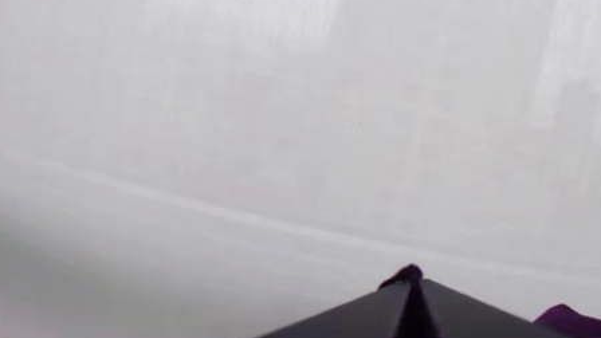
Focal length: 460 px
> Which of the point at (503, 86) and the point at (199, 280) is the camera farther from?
point at (199, 280)
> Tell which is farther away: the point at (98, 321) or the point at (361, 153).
point at (98, 321)
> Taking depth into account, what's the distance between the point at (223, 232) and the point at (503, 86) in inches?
11.6
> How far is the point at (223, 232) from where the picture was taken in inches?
17.2
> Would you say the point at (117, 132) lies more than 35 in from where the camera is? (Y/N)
N.
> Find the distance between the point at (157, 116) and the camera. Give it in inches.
16.7
